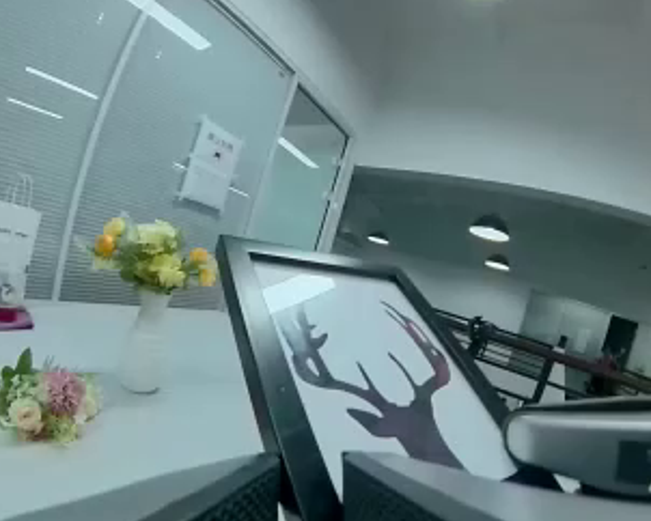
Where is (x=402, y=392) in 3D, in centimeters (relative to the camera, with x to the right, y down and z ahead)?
(3.6, 6.2, 14.3)

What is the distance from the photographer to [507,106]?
2.582 metres

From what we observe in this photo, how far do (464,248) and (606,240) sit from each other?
2.171m

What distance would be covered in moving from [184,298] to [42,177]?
1023 millimetres

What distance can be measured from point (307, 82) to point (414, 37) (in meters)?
1.719

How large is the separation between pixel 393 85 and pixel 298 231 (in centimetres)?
188.3

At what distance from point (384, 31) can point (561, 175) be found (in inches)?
90.98

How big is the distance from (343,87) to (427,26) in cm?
139.9

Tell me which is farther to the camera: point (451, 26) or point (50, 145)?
point (451, 26)

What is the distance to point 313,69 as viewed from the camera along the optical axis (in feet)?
7.909

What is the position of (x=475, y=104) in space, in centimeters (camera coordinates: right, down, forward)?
(136.6, -144.5, 273.2)

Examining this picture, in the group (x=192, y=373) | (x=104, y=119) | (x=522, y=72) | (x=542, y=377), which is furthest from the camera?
(x=522, y=72)

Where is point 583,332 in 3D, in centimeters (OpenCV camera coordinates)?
(411.5, 106.3, 435.8)

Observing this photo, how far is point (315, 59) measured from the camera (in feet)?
7.892

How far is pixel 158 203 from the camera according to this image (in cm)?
161.4

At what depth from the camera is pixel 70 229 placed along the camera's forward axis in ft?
4.074

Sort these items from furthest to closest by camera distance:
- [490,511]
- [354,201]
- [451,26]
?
[354,201]
[451,26]
[490,511]

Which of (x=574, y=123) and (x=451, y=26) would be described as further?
(x=451, y=26)

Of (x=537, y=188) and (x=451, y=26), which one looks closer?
(x=537, y=188)

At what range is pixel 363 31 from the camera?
111.35 inches

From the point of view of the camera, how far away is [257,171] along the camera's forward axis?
7.092 ft

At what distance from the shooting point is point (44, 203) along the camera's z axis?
3.728ft

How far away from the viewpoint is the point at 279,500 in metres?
0.097
